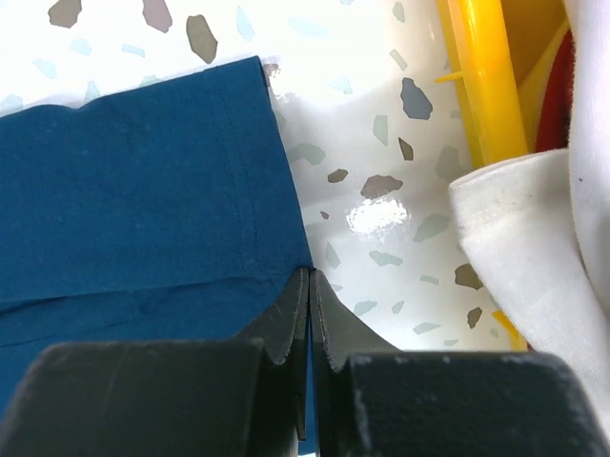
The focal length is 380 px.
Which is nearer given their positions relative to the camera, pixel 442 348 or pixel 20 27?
pixel 20 27

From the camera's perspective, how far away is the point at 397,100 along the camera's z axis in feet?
0.59

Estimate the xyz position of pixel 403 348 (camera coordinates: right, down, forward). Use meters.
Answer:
(0.053, 0.067, 0.219)

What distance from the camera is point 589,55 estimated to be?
3.43 inches

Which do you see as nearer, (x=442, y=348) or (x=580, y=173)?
(x=580, y=173)

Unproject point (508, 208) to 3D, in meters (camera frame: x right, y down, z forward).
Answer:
(0.058, -0.008, 0.111)

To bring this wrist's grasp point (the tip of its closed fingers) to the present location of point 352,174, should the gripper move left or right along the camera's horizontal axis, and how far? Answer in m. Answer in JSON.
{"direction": "right", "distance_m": 0.021}

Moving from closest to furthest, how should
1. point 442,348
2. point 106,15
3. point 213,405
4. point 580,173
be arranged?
point 213,405 < point 580,173 < point 106,15 < point 442,348

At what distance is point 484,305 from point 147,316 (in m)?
0.19

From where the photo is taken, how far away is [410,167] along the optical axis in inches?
7.42

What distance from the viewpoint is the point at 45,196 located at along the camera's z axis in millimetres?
182

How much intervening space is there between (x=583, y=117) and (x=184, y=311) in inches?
7.27

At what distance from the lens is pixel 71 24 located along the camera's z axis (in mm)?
168

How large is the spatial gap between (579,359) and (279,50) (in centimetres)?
16.6

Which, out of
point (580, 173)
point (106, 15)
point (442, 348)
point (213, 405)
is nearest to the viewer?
point (213, 405)

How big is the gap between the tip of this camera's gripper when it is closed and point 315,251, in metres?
0.05

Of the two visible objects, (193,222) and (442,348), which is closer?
(193,222)

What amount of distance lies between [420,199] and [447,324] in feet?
0.25

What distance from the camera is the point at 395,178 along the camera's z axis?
0.19 meters

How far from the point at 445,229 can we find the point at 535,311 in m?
0.09

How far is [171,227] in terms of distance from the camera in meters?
0.18

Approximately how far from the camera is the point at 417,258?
20.3 centimetres

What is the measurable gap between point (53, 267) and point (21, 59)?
0.327 ft

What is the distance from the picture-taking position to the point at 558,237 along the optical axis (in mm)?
106

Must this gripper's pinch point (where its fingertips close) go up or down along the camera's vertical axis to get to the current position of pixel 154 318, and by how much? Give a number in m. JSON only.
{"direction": "down", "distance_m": 0.027}

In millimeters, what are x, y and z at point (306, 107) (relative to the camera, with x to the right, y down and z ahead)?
(-3, -61, 180)

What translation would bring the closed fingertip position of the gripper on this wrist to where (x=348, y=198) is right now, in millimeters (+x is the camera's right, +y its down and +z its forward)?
(20, -36, 44)
